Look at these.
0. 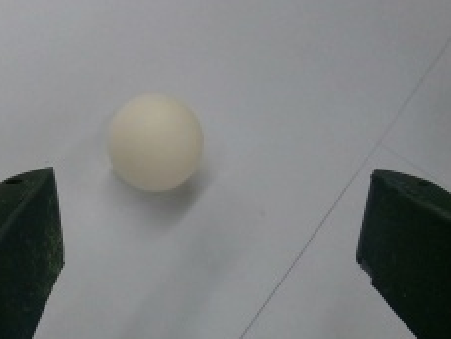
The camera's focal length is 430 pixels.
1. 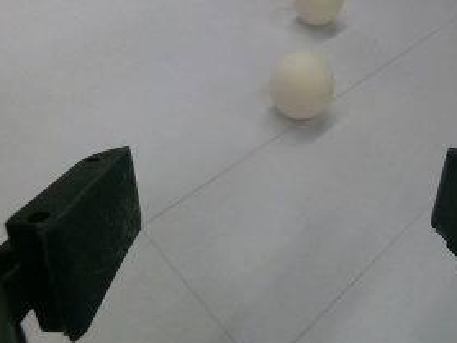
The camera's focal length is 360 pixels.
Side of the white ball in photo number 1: right.
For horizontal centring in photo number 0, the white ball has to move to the right.
